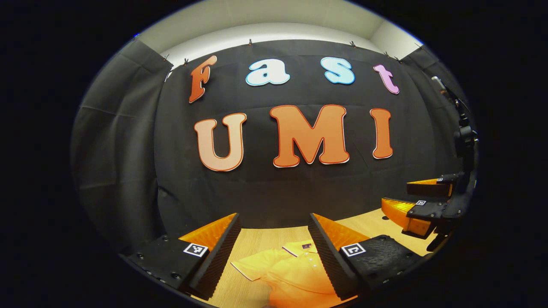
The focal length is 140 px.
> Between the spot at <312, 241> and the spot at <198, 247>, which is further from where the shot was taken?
the spot at <312, 241>
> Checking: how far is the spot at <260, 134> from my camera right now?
65.8 centimeters
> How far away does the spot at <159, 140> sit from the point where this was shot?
65.4 centimeters
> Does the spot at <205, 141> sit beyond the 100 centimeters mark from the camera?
no
